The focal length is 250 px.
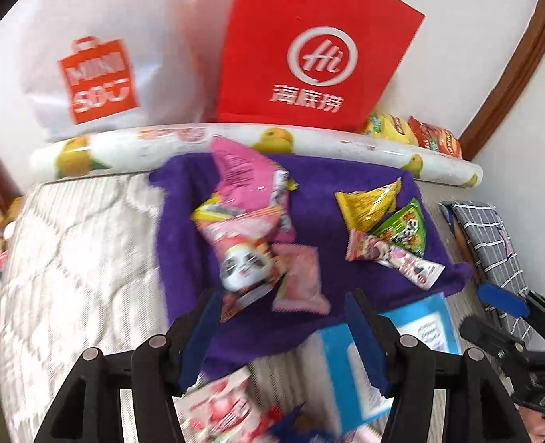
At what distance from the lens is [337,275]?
0.840 ft

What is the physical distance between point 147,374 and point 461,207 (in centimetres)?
48.8

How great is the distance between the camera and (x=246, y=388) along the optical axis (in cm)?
17.4

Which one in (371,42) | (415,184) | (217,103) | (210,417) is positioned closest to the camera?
(210,417)

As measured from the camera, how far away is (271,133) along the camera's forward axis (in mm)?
274

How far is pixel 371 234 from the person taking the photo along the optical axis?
0.296 m

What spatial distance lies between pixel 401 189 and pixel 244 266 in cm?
27.8

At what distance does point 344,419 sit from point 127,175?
1.111 ft

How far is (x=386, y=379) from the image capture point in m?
0.059

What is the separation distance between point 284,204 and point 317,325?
4.79 inches

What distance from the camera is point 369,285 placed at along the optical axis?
0.257m

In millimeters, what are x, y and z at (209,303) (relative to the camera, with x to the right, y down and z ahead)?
(-28, 36, 101)

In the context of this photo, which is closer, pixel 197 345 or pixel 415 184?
pixel 197 345

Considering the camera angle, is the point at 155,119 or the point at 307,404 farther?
the point at 155,119

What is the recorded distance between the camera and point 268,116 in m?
0.312

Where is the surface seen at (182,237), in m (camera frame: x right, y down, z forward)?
(-0.078, 0.014, 0.204)

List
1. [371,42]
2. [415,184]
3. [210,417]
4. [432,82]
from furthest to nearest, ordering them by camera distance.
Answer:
[432,82], [415,184], [371,42], [210,417]

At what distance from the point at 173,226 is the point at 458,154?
0.645 m

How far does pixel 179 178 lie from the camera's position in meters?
0.237

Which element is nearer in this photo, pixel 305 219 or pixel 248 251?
pixel 248 251

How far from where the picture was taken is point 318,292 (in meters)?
0.222

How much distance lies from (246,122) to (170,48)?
0.148 meters

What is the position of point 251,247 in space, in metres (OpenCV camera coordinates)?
(-0.016, 0.020, 0.192)
